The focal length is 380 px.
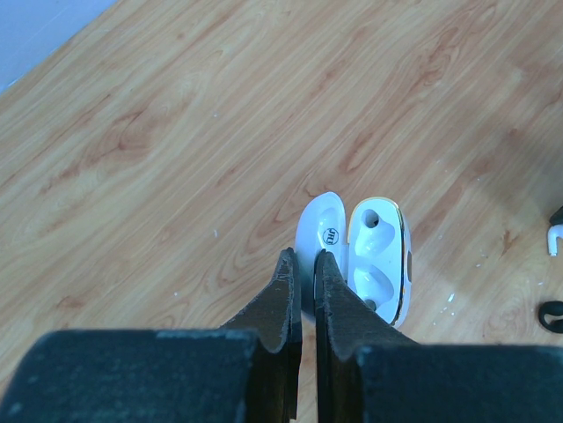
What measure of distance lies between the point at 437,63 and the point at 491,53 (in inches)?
2.32

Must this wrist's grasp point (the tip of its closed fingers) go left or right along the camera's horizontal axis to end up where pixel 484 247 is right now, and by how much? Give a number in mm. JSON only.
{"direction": "right", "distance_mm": 170}

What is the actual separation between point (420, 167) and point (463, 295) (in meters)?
0.124

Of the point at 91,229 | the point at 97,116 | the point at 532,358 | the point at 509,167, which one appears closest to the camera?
the point at 532,358

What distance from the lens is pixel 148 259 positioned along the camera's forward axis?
36.4 centimetres

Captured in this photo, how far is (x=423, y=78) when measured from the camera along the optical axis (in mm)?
385

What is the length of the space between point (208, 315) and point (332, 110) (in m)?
0.231

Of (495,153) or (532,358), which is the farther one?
(495,153)

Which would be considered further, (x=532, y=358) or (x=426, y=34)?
(x=426, y=34)

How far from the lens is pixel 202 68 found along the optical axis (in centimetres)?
42.2

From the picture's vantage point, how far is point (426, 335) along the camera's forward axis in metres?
0.311

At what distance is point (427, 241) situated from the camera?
0.335m

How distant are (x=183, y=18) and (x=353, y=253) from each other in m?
0.404

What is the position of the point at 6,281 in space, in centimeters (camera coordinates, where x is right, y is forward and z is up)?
(-25.6, 37.5, -6.6)

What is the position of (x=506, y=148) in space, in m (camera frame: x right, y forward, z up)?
(0.218, 0.351, 0.061)

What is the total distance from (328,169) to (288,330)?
0.300 m

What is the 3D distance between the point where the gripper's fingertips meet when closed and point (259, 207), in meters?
0.220

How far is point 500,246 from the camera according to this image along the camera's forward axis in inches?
12.77

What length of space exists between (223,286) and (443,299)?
7.64 inches

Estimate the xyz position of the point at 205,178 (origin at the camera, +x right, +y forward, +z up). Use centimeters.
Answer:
(-7.4, 38.1, 3.2)

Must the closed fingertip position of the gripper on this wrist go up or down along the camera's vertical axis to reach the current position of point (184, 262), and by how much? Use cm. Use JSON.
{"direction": "down", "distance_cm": 2.8}

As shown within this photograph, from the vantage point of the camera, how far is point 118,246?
0.371m

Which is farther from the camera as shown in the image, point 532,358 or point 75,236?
point 75,236

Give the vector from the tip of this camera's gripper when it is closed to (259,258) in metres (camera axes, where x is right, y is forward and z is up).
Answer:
(-0.030, 0.201, -0.024)

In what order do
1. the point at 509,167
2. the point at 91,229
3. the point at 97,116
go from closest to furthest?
1. the point at 509,167
2. the point at 91,229
3. the point at 97,116

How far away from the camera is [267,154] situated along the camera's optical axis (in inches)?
14.98

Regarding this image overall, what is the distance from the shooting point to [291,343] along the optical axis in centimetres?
6.7
